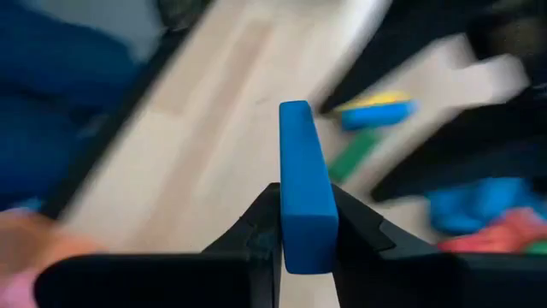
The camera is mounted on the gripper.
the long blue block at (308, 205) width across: 1.4 centimetres
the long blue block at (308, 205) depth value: 7.4 centimetres
